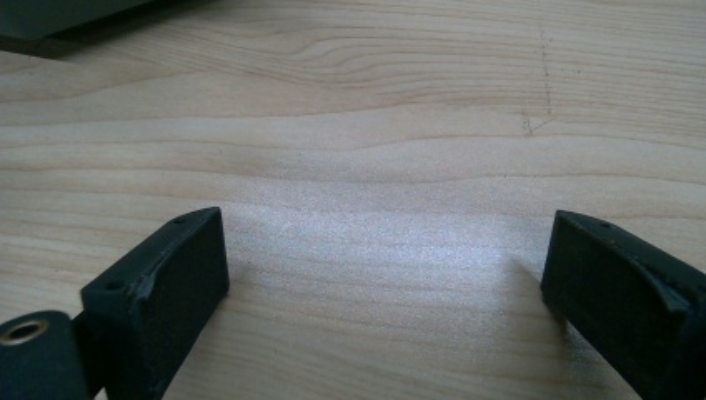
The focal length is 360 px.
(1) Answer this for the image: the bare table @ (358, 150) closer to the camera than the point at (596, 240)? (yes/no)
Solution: no
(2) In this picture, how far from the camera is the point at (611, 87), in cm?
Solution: Close to 17.7 centimetres.
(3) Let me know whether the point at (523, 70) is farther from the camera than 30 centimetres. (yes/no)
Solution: no
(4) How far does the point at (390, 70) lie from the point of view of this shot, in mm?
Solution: Approximately 186 millimetres.
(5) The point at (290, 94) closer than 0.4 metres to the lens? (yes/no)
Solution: yes
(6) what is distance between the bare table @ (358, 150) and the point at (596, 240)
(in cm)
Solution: It's about 10.4 centimetres.
